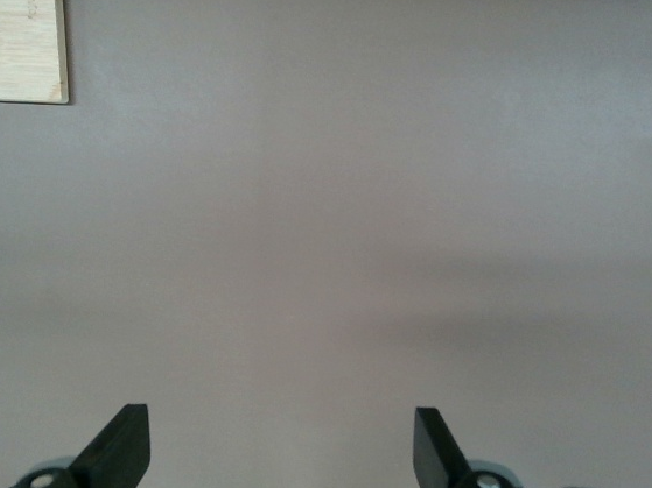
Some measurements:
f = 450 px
- What distance separates point (123, 138) from point (514, 63) in cm? Roughly is fine. Answer in JSON.
- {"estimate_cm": 47}
- Which one is farther, camera-wise: point (348, 100) or point (257, 481)? Answer in JSON.
- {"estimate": "point (257, 481)"}
- Estimate depth: point (111, 135). Use cm. Roughly is fine. Answer in JSON.
- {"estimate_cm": 54}
- Looking at this photo, what's the depth of point (505, 373) in cm? Roughly is fine. Answer in JSON.
- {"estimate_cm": 61}
- how about point (123, 138), is it farther than 23 centimetres from the camera
Answer in JSON.
- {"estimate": true}
- Find the distance between point (252, 414) and the camera. Use cm. Roughly is fine. Answer in JSON.
- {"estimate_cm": 61}
- How far is point (514, 63) from where the picture was taken in cm? Roughly is fine. Answer in JSON.
- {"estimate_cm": 54}
